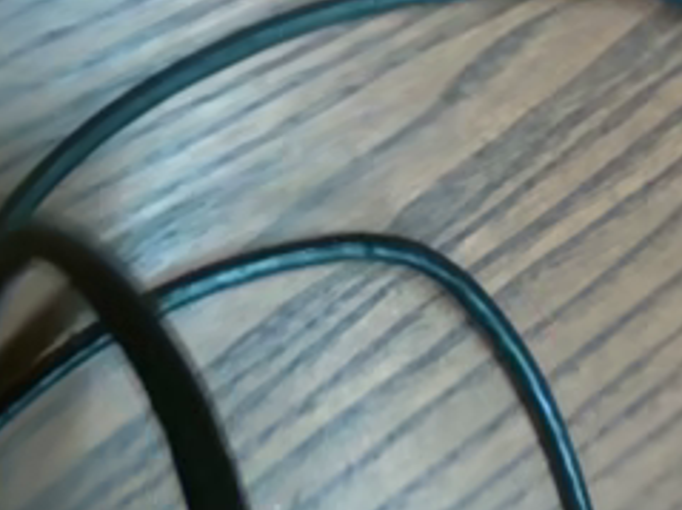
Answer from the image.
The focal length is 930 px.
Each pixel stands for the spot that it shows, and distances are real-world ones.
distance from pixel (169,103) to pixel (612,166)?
Roughly 8.2 centimetres in a straight line.
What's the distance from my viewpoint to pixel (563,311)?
Pixel (563,311) sits about 17.5 centimetres away.
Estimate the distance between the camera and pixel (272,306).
15.7 centimetres or so.
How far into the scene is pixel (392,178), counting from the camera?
16.2 centimetres from the camera.
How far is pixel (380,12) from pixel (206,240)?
Around 4.8 centimetres, point to point.
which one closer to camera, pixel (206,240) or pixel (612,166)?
It looks like pixel (206,240) is nearer.
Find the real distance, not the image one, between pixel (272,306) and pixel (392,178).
~3.0 centimetres
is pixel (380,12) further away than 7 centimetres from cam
Yes.
